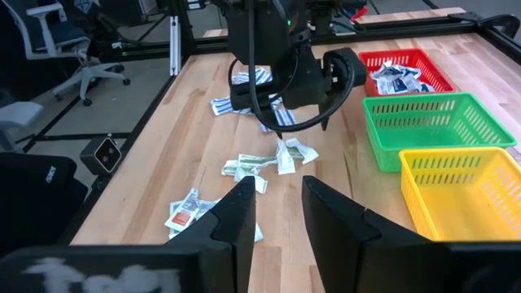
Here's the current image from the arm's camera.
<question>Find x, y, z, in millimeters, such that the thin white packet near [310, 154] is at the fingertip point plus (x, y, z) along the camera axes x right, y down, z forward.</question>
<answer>[67, -4, 293]</answer>
